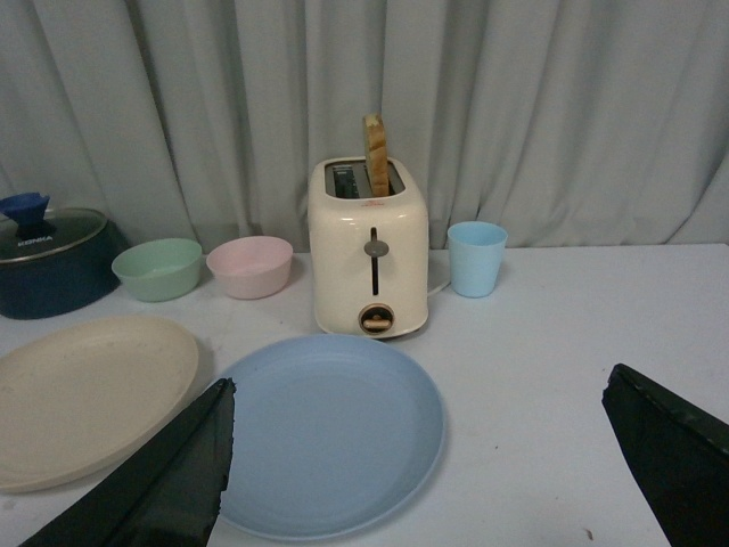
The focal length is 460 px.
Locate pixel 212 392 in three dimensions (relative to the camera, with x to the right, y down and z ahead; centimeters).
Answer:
(-3.1, 2.3, 9.1)

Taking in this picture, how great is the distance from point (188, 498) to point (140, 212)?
2.256 ft

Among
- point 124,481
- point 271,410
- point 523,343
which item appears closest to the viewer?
point 124,481

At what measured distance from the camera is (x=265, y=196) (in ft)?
2.190

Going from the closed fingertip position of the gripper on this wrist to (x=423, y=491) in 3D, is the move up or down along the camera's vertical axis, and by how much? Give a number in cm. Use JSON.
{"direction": "down", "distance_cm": 15.1}

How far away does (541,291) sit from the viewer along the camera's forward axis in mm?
628

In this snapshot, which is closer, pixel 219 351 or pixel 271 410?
pixel 271 410

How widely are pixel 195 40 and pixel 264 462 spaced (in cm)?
49.3

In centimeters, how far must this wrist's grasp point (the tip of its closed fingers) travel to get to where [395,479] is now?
30.8

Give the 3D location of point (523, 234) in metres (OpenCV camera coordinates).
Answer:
(0.249, -0.070, 0.712)

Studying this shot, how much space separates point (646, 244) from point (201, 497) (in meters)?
0.817

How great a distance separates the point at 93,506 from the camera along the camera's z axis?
0.065 metres

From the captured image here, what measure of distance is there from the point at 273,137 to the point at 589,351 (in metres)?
0.483

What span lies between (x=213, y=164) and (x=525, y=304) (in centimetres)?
47.8

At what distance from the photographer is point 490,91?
58.4 cm

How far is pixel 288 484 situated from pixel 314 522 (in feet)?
0.137

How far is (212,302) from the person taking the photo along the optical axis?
2.058 feet

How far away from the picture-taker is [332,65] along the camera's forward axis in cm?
57.4

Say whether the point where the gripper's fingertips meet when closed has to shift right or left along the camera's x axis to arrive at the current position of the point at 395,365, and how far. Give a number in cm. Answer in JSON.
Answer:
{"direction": "right", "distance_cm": 2.5}

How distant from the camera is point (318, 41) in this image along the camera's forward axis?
1.800 ft

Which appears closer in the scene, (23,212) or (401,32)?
(401,32)

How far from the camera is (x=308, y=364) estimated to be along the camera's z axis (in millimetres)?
501

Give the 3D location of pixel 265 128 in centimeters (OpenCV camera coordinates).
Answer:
(-13.4, -20.4, 61.3)

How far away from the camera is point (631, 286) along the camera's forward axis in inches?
24.93

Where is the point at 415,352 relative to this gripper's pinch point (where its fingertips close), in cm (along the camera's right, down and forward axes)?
(5.0, 6.3, 42.5)

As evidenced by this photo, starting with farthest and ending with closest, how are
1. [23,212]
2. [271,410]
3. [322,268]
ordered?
[23,212] > [322,268] > [271,410]
